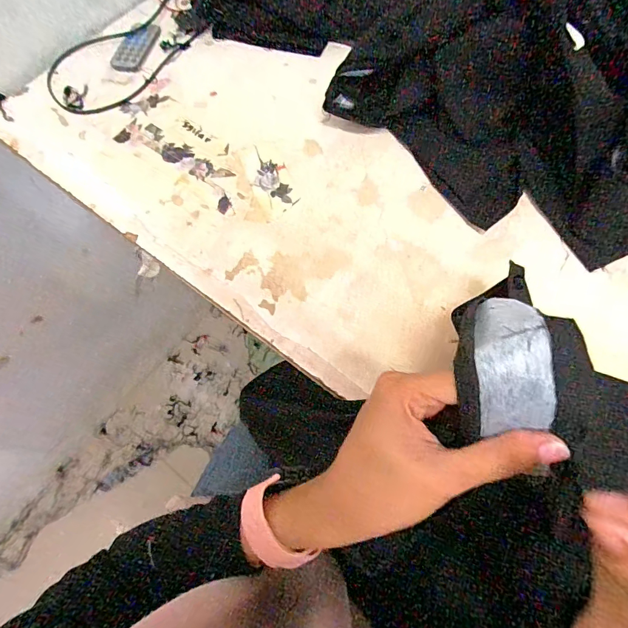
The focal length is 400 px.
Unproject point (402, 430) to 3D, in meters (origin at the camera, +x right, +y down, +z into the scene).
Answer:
(0.044, 0.058, 0.199)

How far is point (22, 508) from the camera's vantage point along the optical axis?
38.59 inches

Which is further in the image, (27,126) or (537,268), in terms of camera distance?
(27,126)

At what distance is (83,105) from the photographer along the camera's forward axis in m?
0.472

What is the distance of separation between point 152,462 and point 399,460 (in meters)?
0.997

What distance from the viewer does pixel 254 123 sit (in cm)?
45.9

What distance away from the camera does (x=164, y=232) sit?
41.1 centimetres

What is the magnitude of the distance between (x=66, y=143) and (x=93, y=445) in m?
0.824

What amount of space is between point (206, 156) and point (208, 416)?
795mm

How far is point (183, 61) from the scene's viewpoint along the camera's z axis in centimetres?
50.0

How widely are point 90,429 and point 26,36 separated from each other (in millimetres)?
850

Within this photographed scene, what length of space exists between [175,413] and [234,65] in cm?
86.5

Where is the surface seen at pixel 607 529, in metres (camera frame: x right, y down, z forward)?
(0.102, 0.075, 0.140)

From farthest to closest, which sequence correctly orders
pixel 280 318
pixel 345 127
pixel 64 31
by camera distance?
pixel 64 31 > pixel 345 127 > pixel 280 318

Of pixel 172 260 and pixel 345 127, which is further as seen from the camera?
pixel 345 127

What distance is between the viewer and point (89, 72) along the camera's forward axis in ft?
1.578

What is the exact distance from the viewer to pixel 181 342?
1.081 metres

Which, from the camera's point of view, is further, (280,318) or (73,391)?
(73,391)

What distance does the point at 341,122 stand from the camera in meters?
0.446

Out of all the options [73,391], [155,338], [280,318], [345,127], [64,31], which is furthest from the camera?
[155,338]

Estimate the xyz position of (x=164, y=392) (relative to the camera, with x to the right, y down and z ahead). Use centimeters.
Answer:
(-40.7, 21.3, 109.1)

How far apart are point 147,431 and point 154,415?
0.053 m

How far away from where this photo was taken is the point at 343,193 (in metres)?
0.420
